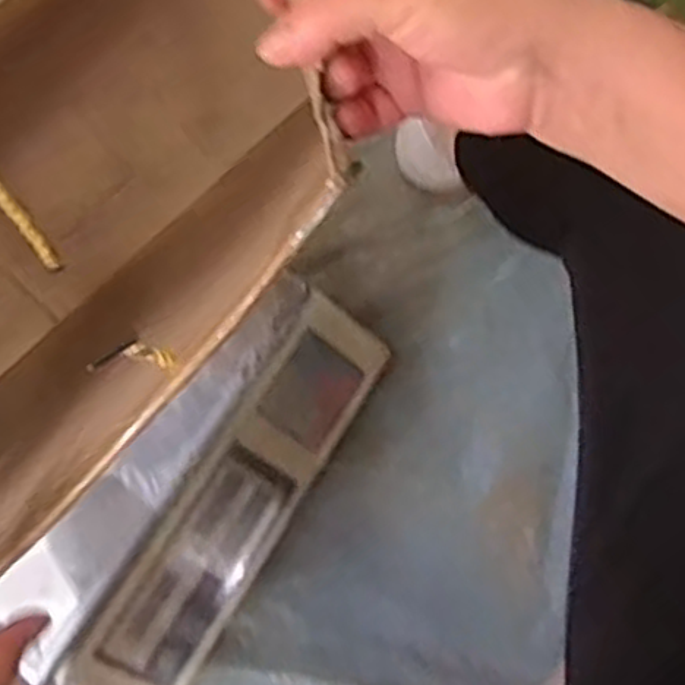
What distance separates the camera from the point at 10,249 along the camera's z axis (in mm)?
632

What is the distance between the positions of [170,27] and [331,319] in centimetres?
29.9

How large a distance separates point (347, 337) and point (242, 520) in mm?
166

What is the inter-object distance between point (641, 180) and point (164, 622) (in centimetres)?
55.9

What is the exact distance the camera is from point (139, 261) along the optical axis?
2.104ft

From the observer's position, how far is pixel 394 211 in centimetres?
84.8

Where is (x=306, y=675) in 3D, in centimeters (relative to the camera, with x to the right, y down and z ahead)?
(-2.6, 25.6, 79.2)

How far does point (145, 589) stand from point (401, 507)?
21.3cm

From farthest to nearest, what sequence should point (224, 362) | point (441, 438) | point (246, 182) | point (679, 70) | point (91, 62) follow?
point (441, 438)
point (224, 362)
point (246, 182)
point (91, 62)
point (679, 70)

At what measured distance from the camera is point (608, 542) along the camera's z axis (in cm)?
52.3

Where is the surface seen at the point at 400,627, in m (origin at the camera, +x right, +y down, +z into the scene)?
(0.048, 0.223, 0.797)

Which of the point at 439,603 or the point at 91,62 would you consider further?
the point at 439,603

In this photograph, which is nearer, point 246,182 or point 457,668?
point 246,182

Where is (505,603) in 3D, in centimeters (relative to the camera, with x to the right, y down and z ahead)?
(13.4, 20.7, 79.7)

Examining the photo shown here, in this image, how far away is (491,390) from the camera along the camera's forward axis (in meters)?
0.825

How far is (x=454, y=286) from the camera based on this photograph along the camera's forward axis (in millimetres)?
844

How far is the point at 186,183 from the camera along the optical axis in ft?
1.985

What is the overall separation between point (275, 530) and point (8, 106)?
1.314 ft

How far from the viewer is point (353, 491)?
0.817 m

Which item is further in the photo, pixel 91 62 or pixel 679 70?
pixel 91 62

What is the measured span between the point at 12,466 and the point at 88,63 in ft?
0.793

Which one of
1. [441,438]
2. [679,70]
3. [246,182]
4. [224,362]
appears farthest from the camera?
[441,438]

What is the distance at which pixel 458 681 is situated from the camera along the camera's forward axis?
785mm
